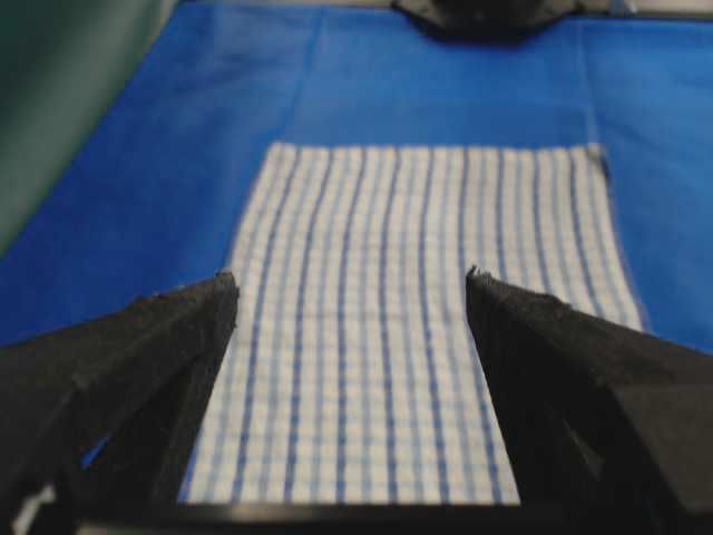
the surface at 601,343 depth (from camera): 10.0 centimetres.
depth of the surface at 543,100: 62.9 centimetres.
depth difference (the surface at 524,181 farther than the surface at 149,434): 42.0 centimetres.
